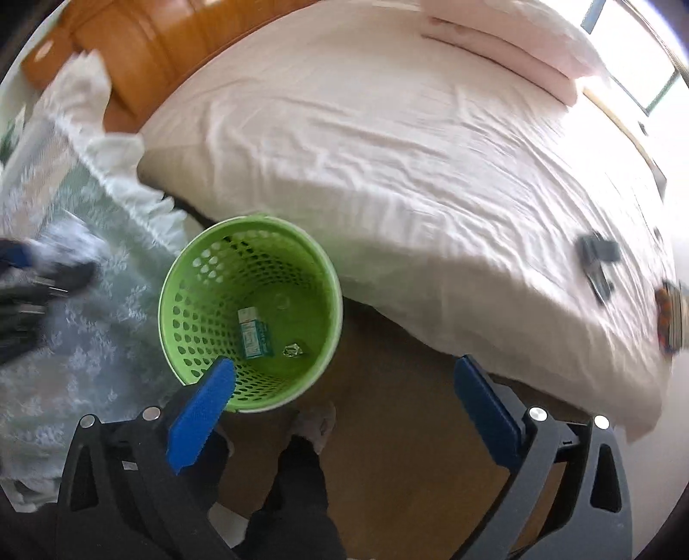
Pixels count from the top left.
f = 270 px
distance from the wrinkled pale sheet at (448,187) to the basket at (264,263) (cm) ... 35.3
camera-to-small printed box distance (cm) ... 51.4
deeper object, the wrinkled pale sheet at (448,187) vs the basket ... basket
